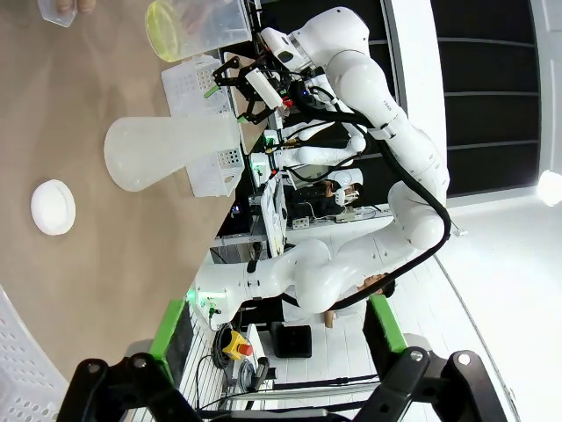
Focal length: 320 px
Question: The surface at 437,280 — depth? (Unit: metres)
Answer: 3.404

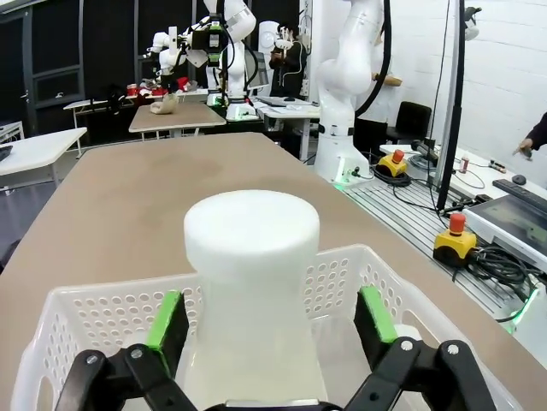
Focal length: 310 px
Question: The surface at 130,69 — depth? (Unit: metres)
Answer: 3.808

